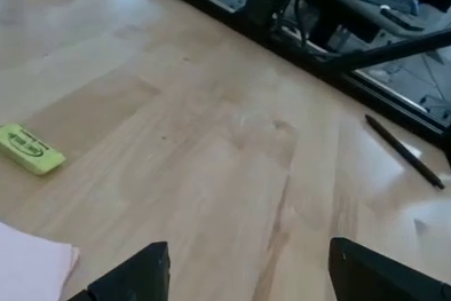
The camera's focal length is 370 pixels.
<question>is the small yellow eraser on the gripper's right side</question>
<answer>Nope.</answer>
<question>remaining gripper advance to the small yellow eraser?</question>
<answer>In the gripper's forward direction, the gap from the tips to the small yellow eraser measures 0.122 metres.</answer>
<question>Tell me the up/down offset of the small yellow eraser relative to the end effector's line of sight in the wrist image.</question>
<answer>To bring the jaws onto the small yellow eraser vertically in the wrist view, the gripper should travel 0.007 metres up.</answer>
